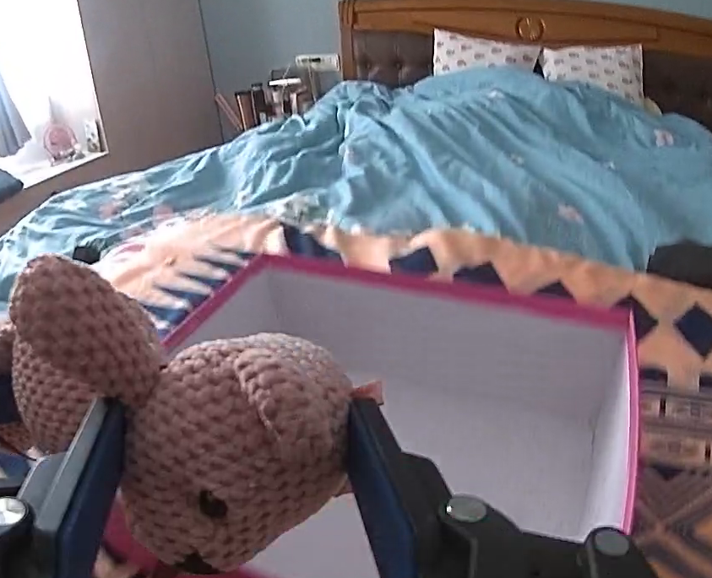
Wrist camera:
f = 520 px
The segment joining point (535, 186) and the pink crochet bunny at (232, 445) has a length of 1.097 metres.
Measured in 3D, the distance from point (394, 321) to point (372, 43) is 2.088 metres.
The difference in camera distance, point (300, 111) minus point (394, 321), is 2.022 metres.
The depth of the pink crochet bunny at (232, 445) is 0.101 metres.
